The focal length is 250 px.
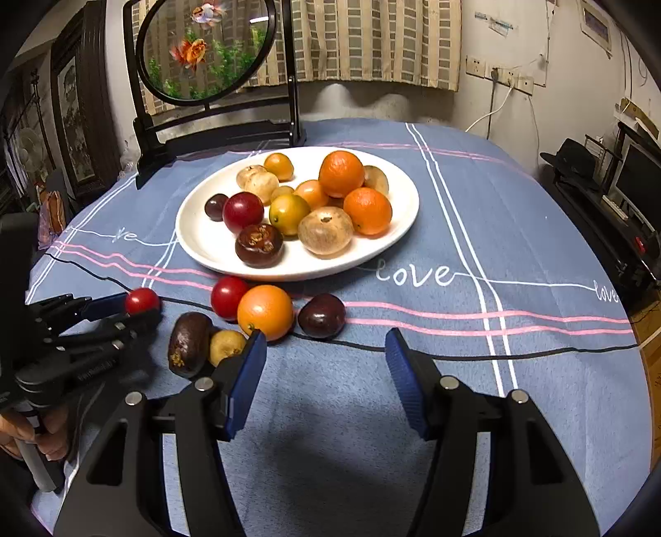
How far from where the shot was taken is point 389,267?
204 millimetres

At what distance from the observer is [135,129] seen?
1.162 feet

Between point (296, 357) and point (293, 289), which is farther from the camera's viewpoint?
point (293, 289)

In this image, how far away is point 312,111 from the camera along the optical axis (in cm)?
92.0

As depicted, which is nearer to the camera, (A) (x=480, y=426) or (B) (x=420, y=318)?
(A) (x=480, y=426)

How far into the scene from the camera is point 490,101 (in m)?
0.709

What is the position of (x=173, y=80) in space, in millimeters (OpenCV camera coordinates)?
(-295, -363, 315)

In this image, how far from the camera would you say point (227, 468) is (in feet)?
0.339

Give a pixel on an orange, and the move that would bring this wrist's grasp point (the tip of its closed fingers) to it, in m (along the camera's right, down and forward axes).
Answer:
[265, 310], offset (-0.038, -0.012, 0.019)

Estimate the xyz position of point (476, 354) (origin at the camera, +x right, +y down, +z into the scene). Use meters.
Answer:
(0.101, 0.057, 0.143)

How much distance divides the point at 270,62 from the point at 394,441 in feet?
3.306

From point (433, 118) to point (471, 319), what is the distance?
1002 mm

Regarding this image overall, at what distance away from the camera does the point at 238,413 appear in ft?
0.238

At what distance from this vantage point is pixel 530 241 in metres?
0.206

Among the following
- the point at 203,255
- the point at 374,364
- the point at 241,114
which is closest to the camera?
the point at 374,364

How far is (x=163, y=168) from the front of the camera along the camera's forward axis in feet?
1.400

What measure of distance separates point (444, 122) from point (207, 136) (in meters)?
0.908

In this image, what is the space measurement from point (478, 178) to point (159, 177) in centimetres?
55.3
